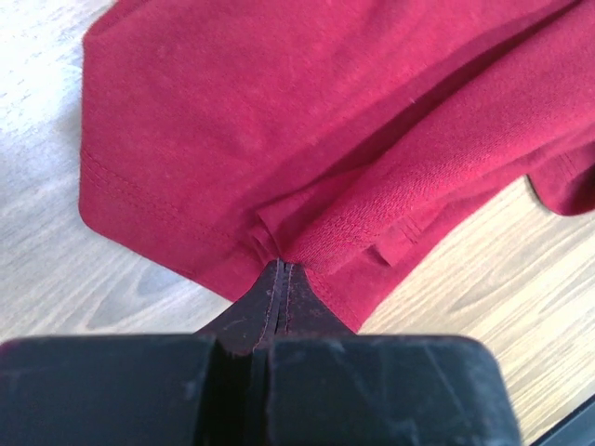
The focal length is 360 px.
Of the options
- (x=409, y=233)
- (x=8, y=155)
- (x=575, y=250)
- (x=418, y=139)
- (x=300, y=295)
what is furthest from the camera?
(x=575, y=250)

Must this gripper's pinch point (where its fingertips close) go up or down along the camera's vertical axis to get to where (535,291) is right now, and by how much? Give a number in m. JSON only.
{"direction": "down", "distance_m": 0.031}

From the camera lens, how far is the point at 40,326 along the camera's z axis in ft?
0.51

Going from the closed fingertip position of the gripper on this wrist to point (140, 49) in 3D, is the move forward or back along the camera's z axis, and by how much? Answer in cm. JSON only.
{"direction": "back", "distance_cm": 2.5}

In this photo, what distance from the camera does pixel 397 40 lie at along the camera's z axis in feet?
0.50

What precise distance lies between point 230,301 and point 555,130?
0.17m

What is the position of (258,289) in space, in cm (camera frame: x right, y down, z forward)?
(-1.2, 1.8, 10.9)

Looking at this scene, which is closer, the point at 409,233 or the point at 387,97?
the point at 387,97

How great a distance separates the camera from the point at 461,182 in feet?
0.51

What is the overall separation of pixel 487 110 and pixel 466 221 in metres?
0.08

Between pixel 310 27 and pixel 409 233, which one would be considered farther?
pixel 409 233

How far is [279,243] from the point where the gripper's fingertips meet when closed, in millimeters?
13

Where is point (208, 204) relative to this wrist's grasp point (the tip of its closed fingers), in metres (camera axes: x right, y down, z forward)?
(-0.033, -0.026, 0.007)

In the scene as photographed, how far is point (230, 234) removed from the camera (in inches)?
6.42

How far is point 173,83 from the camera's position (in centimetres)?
13.1

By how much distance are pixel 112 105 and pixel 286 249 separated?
85 mm

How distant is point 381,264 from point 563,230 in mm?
157

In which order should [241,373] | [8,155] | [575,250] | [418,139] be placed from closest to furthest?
[241,373], [8,155], [418,139], [575,250]

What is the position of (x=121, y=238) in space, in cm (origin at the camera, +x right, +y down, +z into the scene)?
(-7.3, 0.4, 14.9)

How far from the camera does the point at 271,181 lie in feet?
0.53

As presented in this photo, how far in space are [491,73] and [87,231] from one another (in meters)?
0.18

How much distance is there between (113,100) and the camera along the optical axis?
0.13 meters

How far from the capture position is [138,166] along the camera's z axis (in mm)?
140

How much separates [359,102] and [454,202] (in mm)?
75

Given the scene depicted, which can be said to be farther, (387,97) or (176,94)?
(387,97)

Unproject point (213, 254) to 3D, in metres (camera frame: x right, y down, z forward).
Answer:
(-0.039, 0.012, 0.163)

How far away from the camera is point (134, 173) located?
0.460 ft
